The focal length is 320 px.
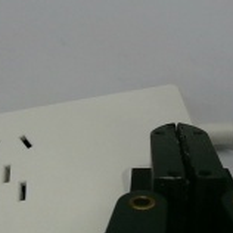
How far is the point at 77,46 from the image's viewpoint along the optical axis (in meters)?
0.220

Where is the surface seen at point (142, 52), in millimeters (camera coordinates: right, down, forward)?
(17, -41, 207)

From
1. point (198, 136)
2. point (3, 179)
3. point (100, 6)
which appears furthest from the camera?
point (100, 6)

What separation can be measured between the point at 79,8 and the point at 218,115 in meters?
0.147

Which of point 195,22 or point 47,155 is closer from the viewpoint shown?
point 47,155

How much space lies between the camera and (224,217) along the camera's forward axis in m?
0.066

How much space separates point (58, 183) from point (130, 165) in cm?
2.8

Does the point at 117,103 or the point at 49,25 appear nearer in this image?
the point at 117,103

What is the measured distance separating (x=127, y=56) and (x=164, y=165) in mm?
135

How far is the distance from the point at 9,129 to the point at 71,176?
0.039 m

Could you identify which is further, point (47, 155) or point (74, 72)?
point (74, 72)

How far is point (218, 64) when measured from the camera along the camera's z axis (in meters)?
0.192

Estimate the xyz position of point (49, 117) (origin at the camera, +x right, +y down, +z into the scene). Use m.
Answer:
(-0.029, 0.000, 0.144)

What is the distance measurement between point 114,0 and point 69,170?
0.172 m

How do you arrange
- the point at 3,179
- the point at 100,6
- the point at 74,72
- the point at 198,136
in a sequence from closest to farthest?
the point at 198,136 → the point at 3,179 → the point at 74,72 → the point at 100,6

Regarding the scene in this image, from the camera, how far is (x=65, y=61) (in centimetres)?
21.0

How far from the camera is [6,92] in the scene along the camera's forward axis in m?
0.196

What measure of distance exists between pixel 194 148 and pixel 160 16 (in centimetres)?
16.9

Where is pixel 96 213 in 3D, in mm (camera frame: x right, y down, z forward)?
(-7, 33, 111)

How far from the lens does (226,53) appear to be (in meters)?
0.198

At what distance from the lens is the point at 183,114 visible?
5.39 inches

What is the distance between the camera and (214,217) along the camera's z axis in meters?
0.073

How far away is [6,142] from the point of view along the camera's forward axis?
0.138m
